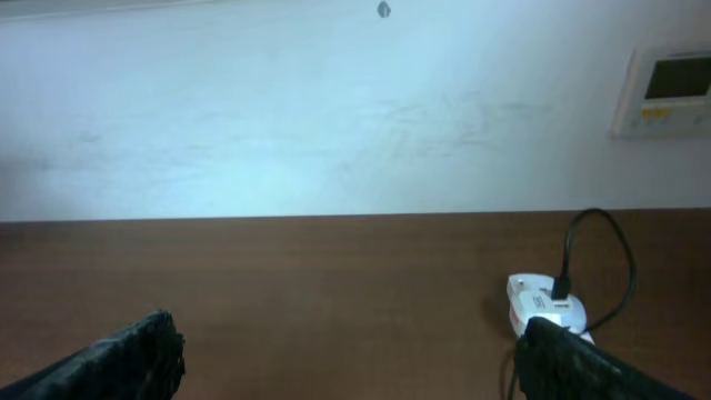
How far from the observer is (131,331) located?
7.8 centimetres

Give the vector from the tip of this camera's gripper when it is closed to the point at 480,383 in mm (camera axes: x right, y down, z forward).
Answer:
(132, 155, 274)

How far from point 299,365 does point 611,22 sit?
0.60 m

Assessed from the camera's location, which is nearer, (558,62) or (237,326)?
(237,326)

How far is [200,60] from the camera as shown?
56.0 centimetres

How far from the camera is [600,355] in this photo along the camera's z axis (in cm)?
6.9

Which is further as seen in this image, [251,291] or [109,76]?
[109,76]

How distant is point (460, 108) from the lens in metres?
0.56

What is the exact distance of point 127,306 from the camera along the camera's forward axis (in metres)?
0.51

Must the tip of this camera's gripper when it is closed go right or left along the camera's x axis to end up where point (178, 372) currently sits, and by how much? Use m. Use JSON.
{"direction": "left", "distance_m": 0.046}

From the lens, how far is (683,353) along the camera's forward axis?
0.38m

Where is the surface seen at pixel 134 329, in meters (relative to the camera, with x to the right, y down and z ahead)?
(-0.048, 0.029, 0.079)

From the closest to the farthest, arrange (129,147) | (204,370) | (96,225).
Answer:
(204,370) < (129,147) < (96,225)

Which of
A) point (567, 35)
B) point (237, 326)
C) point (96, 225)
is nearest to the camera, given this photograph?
point (237, 326)

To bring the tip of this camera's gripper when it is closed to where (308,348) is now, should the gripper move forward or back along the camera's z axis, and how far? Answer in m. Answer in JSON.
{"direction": "forward", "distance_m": 0.328}

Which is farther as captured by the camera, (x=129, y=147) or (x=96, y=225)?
(x=96, y=225)

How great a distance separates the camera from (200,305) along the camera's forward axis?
1.639 feet

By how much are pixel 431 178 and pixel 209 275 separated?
1.291ft

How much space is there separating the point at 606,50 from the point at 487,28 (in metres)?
0.17

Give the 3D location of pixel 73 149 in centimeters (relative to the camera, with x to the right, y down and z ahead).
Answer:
(-51.2, -9.1, 65.7)

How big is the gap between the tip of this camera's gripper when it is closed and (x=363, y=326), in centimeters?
37.2

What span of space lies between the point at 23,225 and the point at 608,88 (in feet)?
3.60

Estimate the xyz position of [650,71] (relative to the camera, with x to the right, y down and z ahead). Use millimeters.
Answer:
(413, -176, 494)

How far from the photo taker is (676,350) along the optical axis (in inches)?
15.11

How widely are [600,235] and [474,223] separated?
0.19 metres

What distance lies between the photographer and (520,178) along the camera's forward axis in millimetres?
606

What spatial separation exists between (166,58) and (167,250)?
12.44 inches
